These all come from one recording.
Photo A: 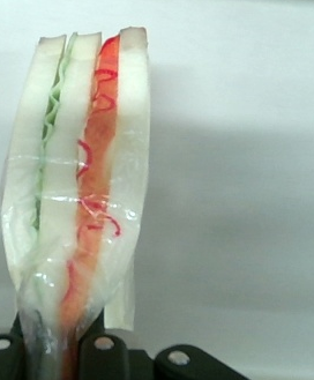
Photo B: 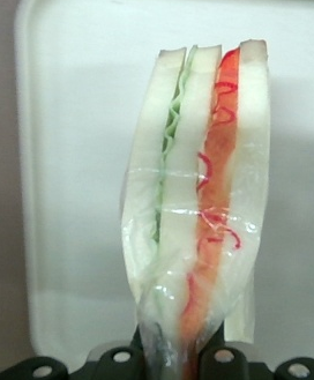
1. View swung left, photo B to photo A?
No
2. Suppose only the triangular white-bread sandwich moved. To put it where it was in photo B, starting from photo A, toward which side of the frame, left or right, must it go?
Right
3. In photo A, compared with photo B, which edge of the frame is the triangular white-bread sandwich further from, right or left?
Right
